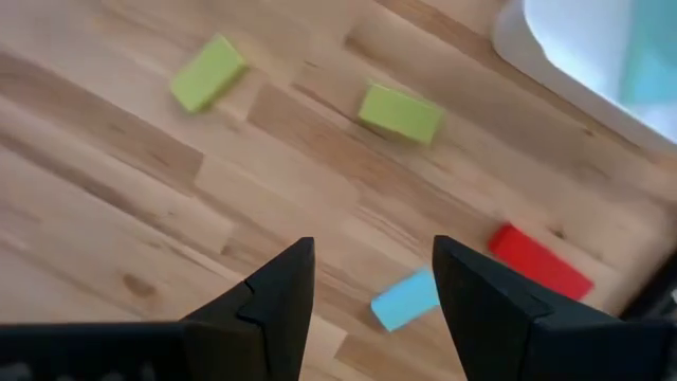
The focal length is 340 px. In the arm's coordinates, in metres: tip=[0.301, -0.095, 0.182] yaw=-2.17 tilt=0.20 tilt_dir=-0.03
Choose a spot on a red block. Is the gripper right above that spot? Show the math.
Red block: pixel (518, 250)
Where the gripper would land: (381, 170)
Gap right in the image ~ 0.119 m
Gap up in the image ~ -0.066 m
Image right, in the arm's axes = (cos(yaw), sin(yaw)) = (cos(-2.17), sin(-2.17)) = (-0.564, -0.826)
Image up, in the arm's axes = (-sin(yaw), cos(yaw)) = (0.826, -0.564)
Move = gap right * image right + gap up * image up = 0.119 * (-0.564, -0.826) + (-0.066) * (0.826, -0.564) = (-0.122, -0.061) m
New position = tip + move = (0.301, -0.095) + (-0.122, -0.061) = (0.179, -0.156) m
Length of the move = sqrt((-0.122)**2 + (-0.061)**2) = 0.136 m
Lined up (within 0.02 m)? 0.136 >= 0.02, so no
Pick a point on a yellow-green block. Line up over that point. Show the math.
Yellow-green block: pixel (205, 78)
Where the gripper would land: (381, 170)
Gap right in the image ~ -0.143 m
Gap up in the image ~ 0.075 m
Image right, in the arm's axes = (cos(yaw), sin(yaw)) = (cos(-2.17), sin(-2.17)) = (-0.564, -0.826)
Image up, in the arm's axes = (-sin(yaw), cos(yaw)) = (0.826, -0.564)
Move = gap right * image right + gap up * image up = -0.143 * (-0.564, -0.826) + 0.075 * (0.826, -0.564) = (0.143, 0.076) m
New position = tip + move = (0.301, -0.095) + (0.143, 0.076) = (0.444, -0.019) m
Length of the move = sqrt(0.143**2 + 0.076**2) = 0.162 m
Lined up before moving (within 0.02 m)? 0.162 >= 0.02, so no
